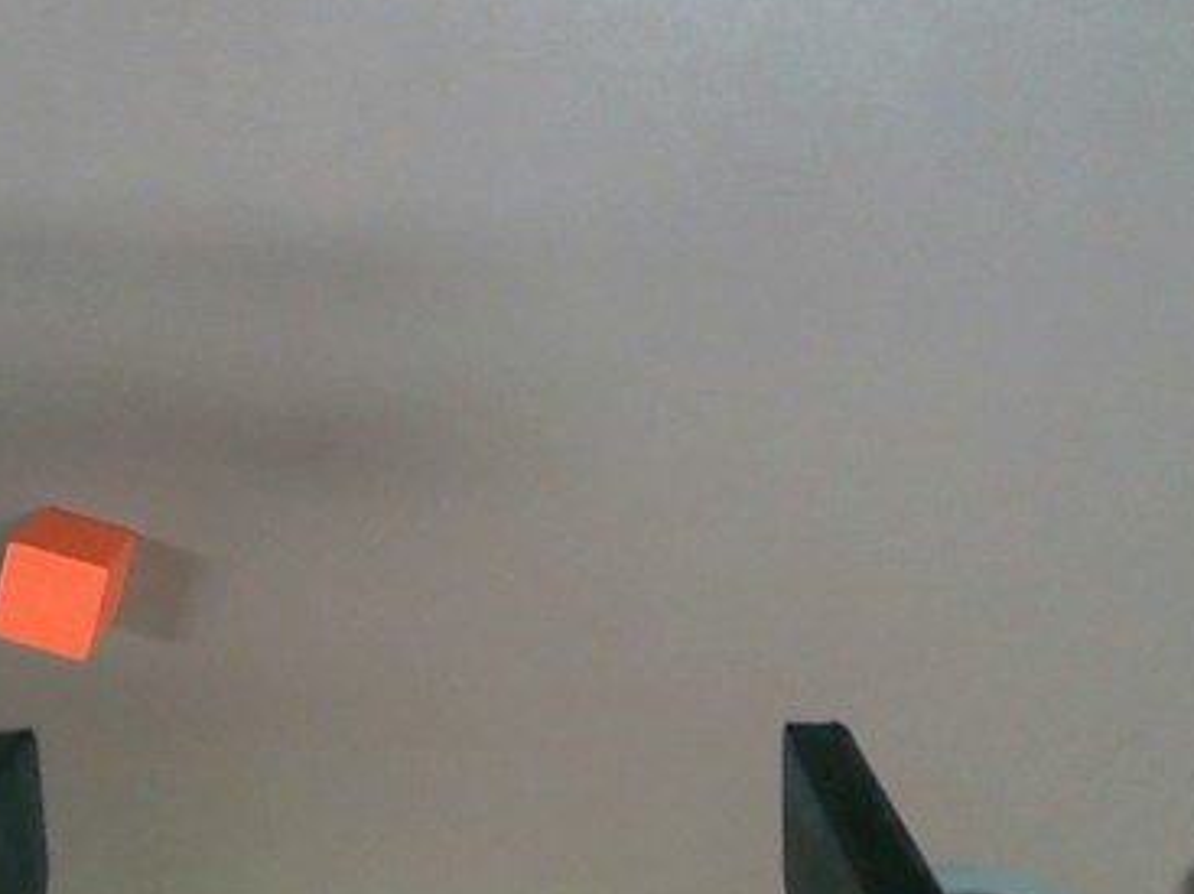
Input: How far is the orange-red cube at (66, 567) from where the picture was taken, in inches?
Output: I'd estimate 23.3 in.
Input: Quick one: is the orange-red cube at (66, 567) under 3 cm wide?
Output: no
